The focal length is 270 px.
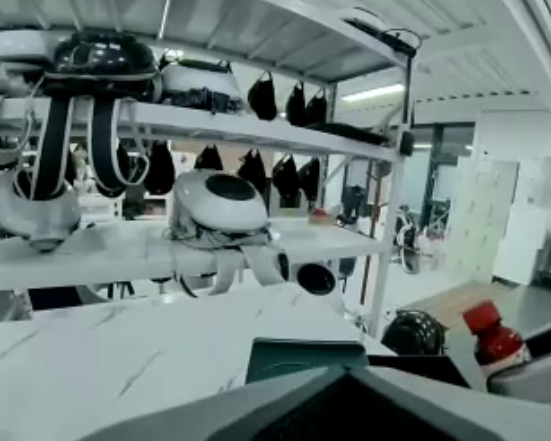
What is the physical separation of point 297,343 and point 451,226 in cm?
407.9

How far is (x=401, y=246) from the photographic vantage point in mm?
3979

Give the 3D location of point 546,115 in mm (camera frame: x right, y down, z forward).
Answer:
(3542, -1512, 2381)

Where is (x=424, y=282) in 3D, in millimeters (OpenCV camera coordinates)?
(1851, 796, 3019)

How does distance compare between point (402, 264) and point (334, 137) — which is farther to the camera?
point (402, 264)

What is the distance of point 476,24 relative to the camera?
5.638ft

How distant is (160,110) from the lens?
699 mm

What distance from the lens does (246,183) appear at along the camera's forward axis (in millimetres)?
1038

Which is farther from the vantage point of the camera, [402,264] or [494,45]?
[402,264]

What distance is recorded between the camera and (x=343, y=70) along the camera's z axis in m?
1.296

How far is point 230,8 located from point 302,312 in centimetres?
99.4

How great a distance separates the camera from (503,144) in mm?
2964

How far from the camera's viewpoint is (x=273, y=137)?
2.800 ft

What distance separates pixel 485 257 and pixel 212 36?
3.883 metres

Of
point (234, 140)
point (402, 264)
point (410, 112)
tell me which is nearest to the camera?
point (410, 112)

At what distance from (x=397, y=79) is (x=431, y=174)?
6.597 feet

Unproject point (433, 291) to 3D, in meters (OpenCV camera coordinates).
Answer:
(1.792, 0.835, 2.710)

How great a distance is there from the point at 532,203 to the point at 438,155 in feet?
6.383

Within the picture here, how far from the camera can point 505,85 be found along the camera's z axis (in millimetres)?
2559

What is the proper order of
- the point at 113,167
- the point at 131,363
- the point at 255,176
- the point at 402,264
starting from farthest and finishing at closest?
the point at 402,264, the point at 255,176, the point at 113,167, the point at 131,363

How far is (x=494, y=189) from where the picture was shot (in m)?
2.872

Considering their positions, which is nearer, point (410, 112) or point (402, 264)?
point (410, 112)

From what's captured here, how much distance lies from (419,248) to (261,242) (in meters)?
3.868
